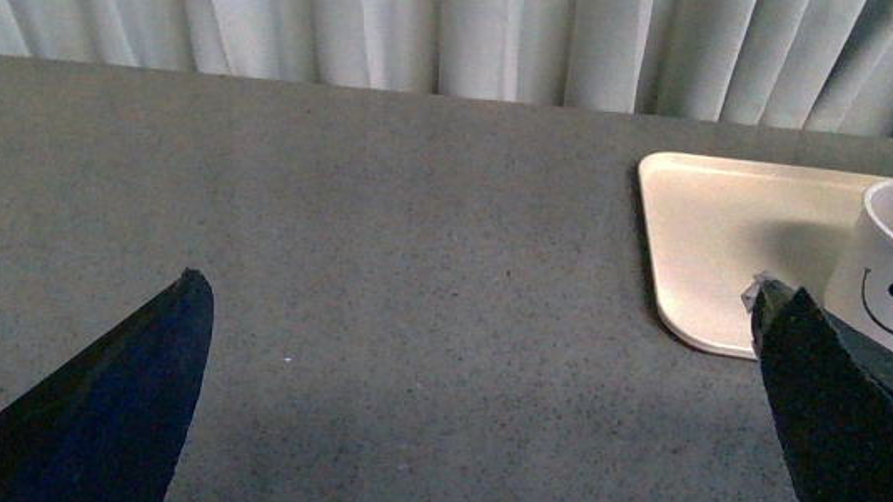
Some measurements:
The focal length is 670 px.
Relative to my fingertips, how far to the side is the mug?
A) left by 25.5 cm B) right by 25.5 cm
B

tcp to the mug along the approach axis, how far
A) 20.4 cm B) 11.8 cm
A

